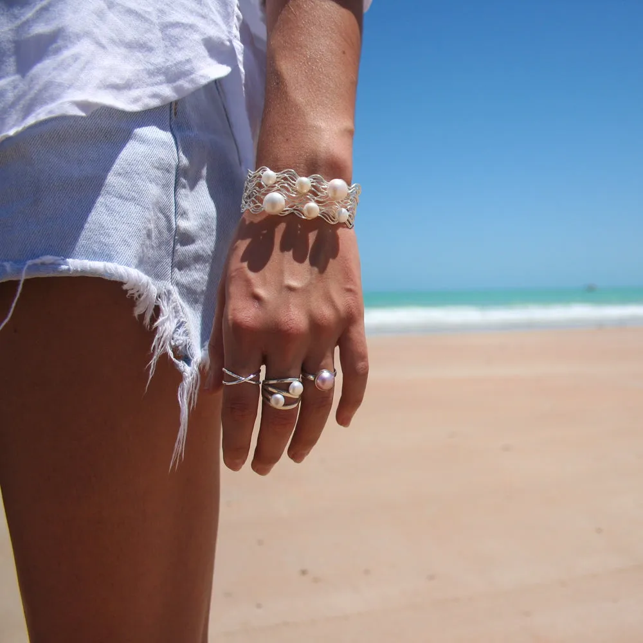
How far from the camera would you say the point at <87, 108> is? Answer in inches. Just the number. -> 18.3
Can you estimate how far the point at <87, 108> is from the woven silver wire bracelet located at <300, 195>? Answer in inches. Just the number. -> 4.8
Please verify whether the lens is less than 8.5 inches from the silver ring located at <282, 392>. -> No
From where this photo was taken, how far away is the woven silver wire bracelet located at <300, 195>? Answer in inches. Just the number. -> 19.0
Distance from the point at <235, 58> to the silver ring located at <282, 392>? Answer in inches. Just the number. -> 8.4
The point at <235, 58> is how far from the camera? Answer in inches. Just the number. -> 21.2
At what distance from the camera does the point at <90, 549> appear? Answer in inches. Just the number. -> 19.6
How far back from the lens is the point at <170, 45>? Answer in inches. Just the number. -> 19.7
